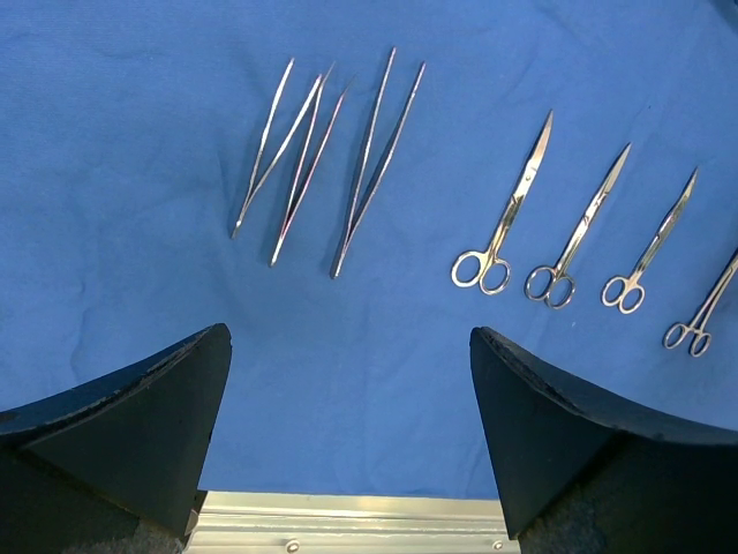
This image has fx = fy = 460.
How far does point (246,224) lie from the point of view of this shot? 26.1 cm
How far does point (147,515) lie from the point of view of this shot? 9.3 cm
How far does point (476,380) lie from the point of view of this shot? 14.3 cm
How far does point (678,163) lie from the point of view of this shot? 36.5 cm
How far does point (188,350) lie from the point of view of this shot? 11.6 cm
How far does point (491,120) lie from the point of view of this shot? 29.2 cm
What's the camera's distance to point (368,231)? 29.0 cm
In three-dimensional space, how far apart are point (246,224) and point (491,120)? 16.9 cm
